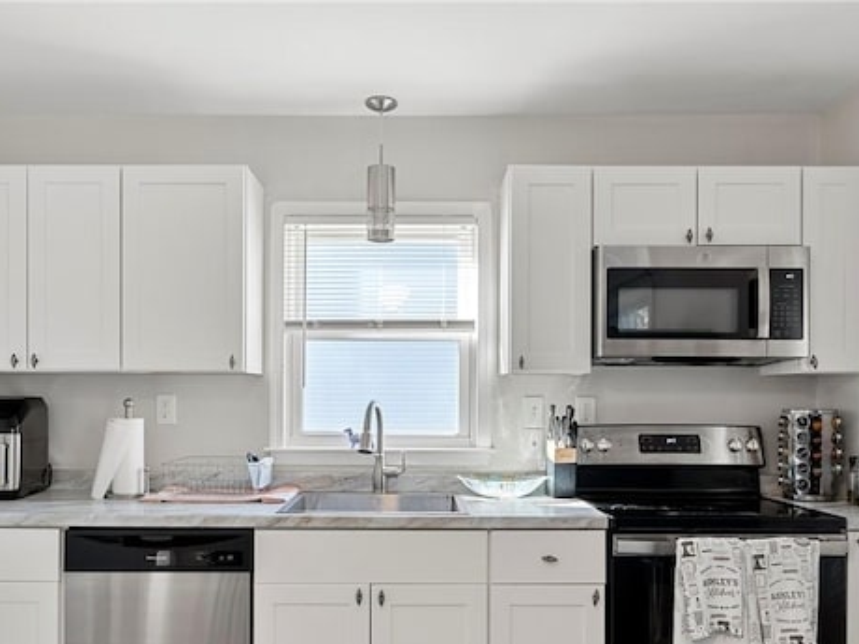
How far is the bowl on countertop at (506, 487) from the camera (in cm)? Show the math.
Opposite edges: (457, 479), (547, 479)
True size ≈ 32.1 cm
Size in the image = 547 − 457 = 90 px
Focal length ≈ 880 px
Distance from the camera = focal length × true size / size in the image = 880 × 32.1 / 90 = 313.9 cm
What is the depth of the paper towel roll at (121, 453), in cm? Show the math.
Opposite edges: (118, 417), (118, 495)
True size ≈ 27.7 cm
Size in the image = 495 − 417 = 78 px
Distance from the camera = focal length × true size / size in the image = 880 × 27.7 / 78 = 312.5 cm
